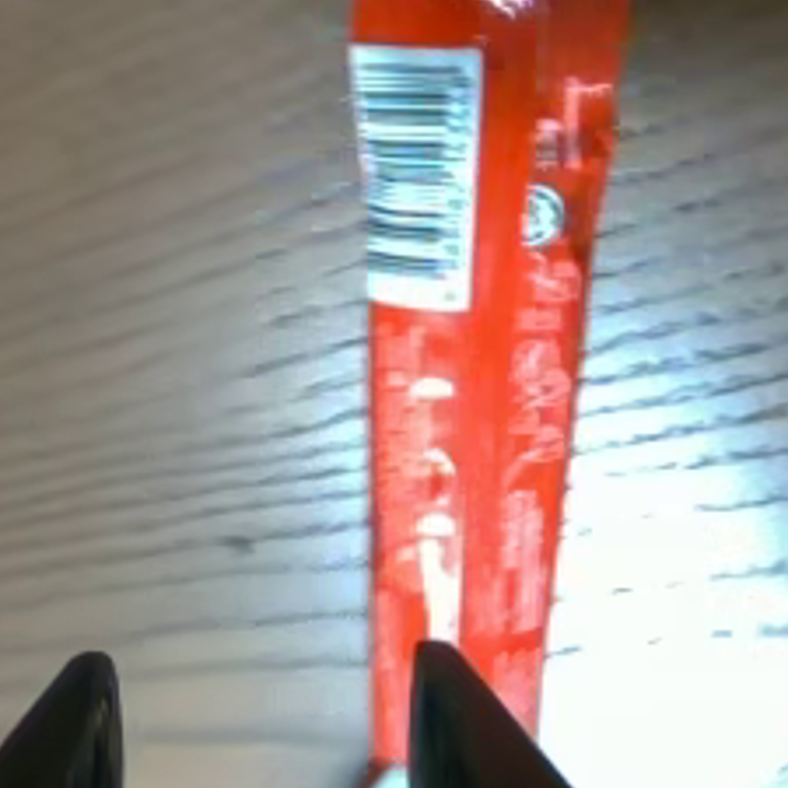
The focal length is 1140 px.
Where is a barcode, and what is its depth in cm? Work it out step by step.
Location: (415, 85)
Endpoints: (416, 50), (416, 306)
Span in the image = 306 - 50 = 256 px
Real span ≈ 3.2 cm
Distance = focal length · real span / span in the image = 1140 · 3.2 / 256 = 14.2 cm
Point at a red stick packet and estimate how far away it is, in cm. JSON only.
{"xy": [485, 61], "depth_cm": 13.9}
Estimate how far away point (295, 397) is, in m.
0.17
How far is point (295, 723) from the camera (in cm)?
19.6
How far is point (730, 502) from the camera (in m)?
0.16
